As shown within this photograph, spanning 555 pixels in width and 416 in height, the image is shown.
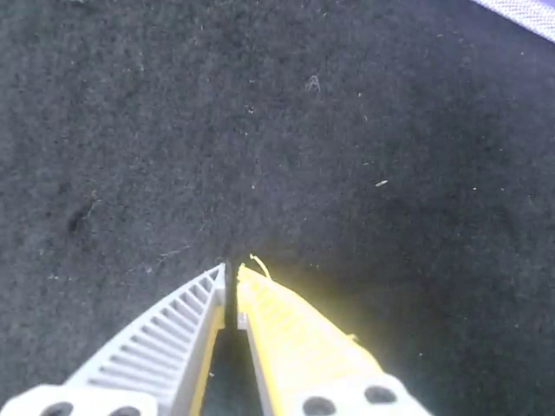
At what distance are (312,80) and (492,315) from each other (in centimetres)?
10.2

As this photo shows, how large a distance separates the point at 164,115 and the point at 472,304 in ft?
0.407

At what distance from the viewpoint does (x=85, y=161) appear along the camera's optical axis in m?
0.135

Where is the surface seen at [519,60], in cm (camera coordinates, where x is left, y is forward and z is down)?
(-9.1, 14.2, -5.1)

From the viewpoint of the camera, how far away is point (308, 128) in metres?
0.138

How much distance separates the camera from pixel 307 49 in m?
0.140

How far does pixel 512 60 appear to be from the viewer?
142mm

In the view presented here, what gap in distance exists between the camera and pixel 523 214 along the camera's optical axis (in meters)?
0.139

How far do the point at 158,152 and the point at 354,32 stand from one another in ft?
0.266

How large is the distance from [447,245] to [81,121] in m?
0.133

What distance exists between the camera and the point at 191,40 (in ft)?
0.455

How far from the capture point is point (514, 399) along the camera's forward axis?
0.134 metres

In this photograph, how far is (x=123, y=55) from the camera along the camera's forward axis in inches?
5.42

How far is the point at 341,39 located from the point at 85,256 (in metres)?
0.116

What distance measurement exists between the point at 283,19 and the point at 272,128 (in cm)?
3.9

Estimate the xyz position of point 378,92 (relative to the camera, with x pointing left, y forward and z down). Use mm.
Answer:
(-39, 140, -39)

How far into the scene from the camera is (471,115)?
0.140 m

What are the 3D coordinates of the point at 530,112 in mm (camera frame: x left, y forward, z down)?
(-94, 141, -32)
